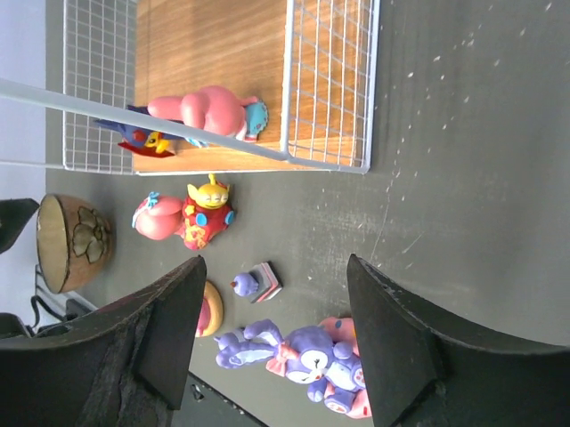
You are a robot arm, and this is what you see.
Euclidean distance, fingertips → the bunny at (303,356)? (Unit: cm)
8 cm.
